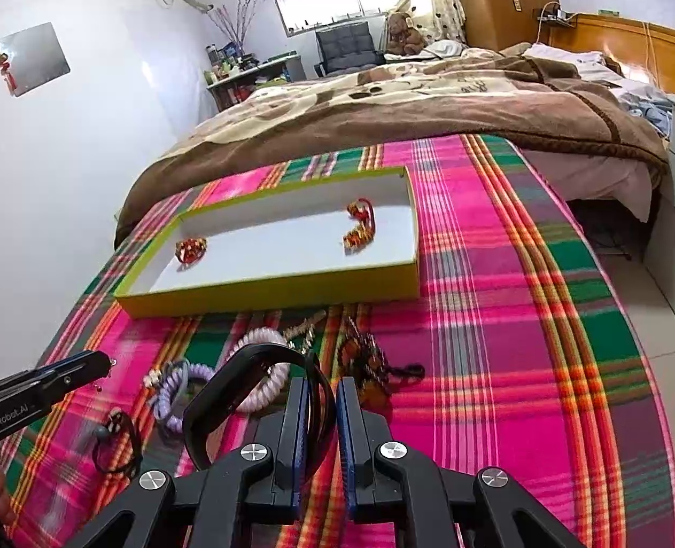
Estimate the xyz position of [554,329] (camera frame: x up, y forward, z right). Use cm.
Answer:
(-3.1, 17.0, 13.6)

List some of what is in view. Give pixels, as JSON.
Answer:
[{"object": "black bangle", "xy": [215, 401]}]

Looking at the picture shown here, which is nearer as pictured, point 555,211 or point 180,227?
point 555,211

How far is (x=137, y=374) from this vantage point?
0.227m

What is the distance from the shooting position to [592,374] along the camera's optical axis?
0.459 feet

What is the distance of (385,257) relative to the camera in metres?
0.258

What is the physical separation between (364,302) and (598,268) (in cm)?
18.7

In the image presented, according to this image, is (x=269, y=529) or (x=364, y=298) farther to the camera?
(x=364, y=298)

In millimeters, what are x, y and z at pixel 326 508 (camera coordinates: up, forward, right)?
(-111, 128, -4)

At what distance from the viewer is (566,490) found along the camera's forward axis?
0.101 meters

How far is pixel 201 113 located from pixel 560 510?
9.330ft

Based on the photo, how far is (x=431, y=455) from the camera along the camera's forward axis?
0.452 ft

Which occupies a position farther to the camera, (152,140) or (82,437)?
(152,140)

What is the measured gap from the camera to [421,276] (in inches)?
9.21

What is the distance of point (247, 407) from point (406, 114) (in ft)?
2.654

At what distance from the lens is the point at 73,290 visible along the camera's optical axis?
1196 millimetres

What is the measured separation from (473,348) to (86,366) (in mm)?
246

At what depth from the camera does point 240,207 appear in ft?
1.183
